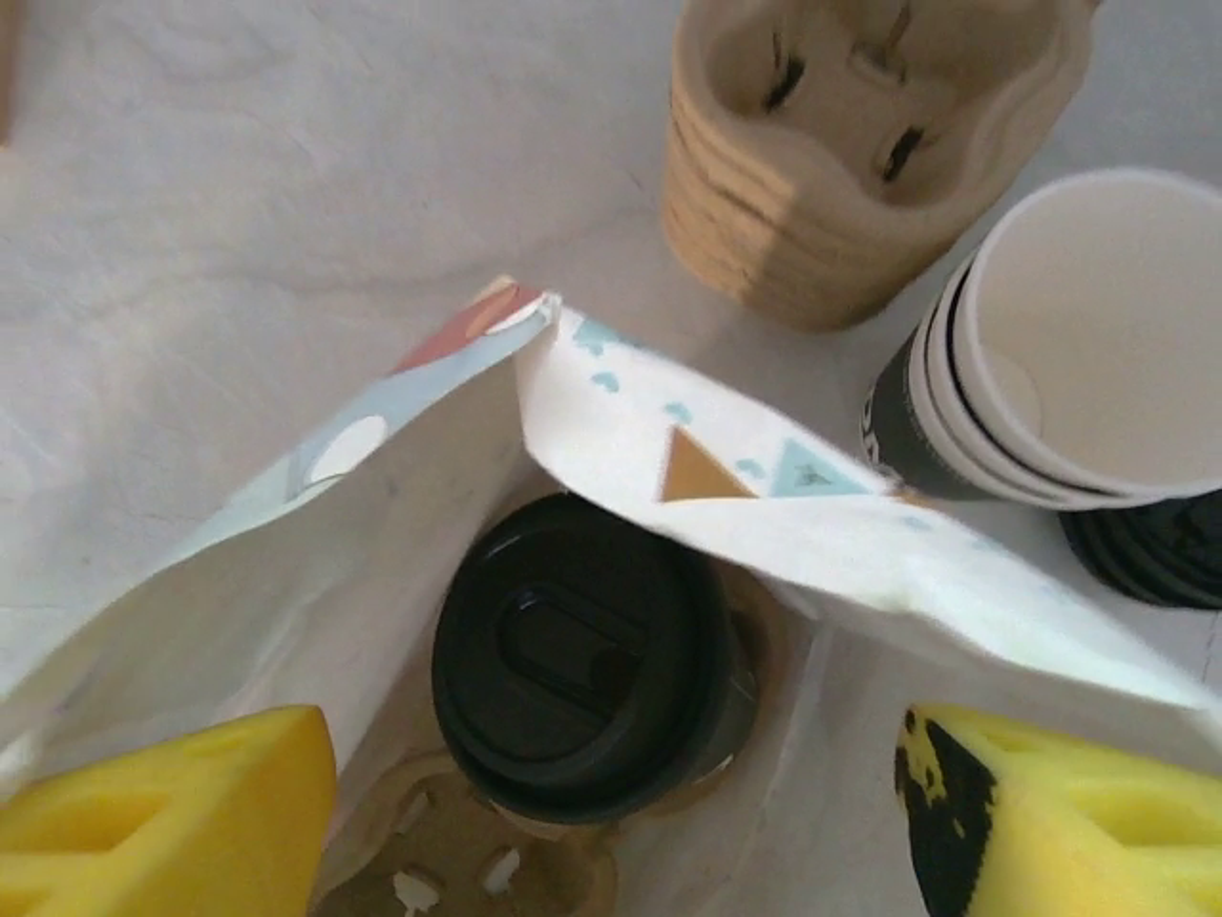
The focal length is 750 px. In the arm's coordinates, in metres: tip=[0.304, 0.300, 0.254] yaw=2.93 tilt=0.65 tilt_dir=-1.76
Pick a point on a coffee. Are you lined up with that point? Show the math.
Coffee: pixel (583, 660)
Spot straight below the gripper: (619, 677)
Offset right in the image ≈ -0.009 m
Offset up in the image ≈ 0.004 m
Image right, in the arm's axes = (cos(yaw), sin(yaw)) = (cos(2.93), sin(2.93)) = (-0.978, 0.210)
Image up, in the arm's axes = (-sin(yaw), cos(yaw)) = (-0.210, -0.978)
Move = offset right * image right + offset up * image up = -0.009 * (-0.978, 0.210) + 0.004 * (-0.210, -0.978) = (0.008, -0.006) m
New position = tip + move = (0.304, 0.300) + (0.008, -0.006) = (0.312, 0.294) m
Distance to move = sqrt(0.008^2 + (-0.006)^2) = 0.010 m
Lined up (within 0.02 m)? 0.010 < 0.02, so yes
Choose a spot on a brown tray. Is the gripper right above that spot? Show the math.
Brown tray: pixel (459, 870)
Spot straight below the gripper: (619, 677)
Offset right in the image ≈ -0.063 m
Offset up in the image ≈ -0.083 m
Image right, in the arm's axes = (cos(yaw), sin(yaw)) = (cos(2.93), sin(2.93)) = (-0.978, 0.210)
Image up, in the arm's axes = (-sin(yaw), cos(yaw)) = (-0.210, -0.978)
Move = offset right * image right + offset up * image up = -0.063 * (-0.978, 0.210) + (-0.083) * (-0.210, -0.978) = (0.079, 0.068) m
New position = tip + move = (0.304, 0.300) + (0.079, 0.068) = (0.383, 0.368) m
Distance to move = sqrt(0.079^2 + 0.068^2) = 0.104 m
Lined up (within 0.02 m)? 0.104 >= 0.02, so no
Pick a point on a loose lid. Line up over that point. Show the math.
Loose lid: pixel (1146, 554)
Spot straight below the gripper: (619, 677)
Offset right in the image ≈ 0.197 m
Offset up in the image ≈ 0.034 m
Image right, in the arm's axes = (cos(yaw), sin(yaw)) = (cos(2.93), sin(2.93)) = (-0.978, 0.210)
Image up, in the arm's axes = (-sin(yaw), cos(yaw)) = (-0.210, -0.978)
Move = offset right * image right + offset up * image up = 0.197 * (-0.978, 0.210) + 0.034 * (-0.210, -0.978) = (-0.200, 0.008) m
New position = tip + move = (0.304, 0.300) + (-0.200, 0.008) = (0.104, 0.308) m
Distance to move = sqrt((-0.200)^2 + 0.008^2) = 0.200 m
Already lined up (within 0.02 m)? 0.200 >= 0.02, so no
